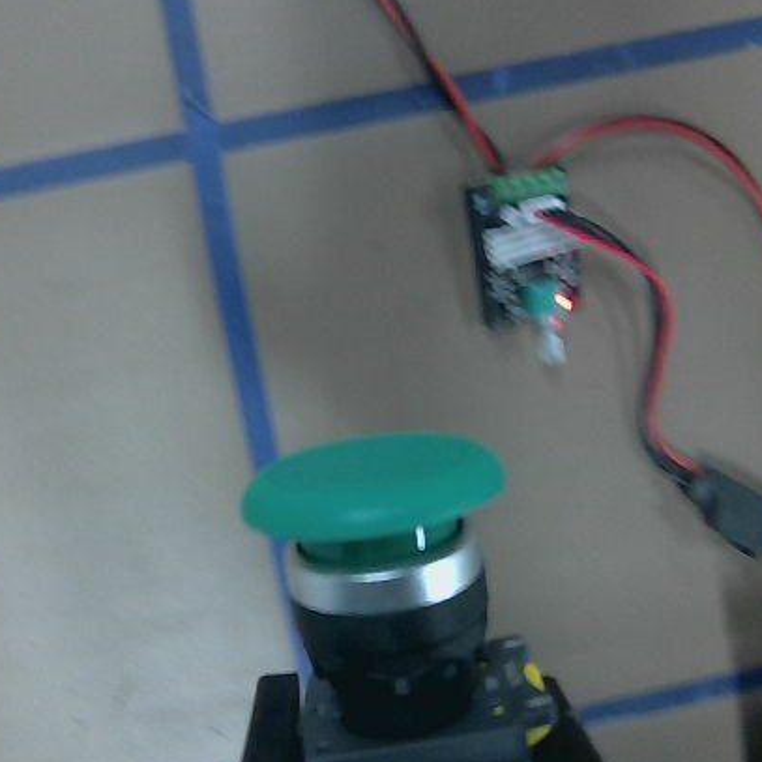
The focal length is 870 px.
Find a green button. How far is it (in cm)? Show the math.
Pixel: (384, 485)
Opposite edges: (243, 503), (501, 472)
Apparent span = √((501 − 243)² + (503 − 472)²) = 260 px
True span ≈ 3.8 cm
Distance from the camera = focal length × true span / apparent span = 870 × 3.8 / 260 = 12.7 cm
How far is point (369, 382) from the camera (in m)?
0.303
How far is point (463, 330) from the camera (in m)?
0.302
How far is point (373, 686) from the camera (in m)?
0.120
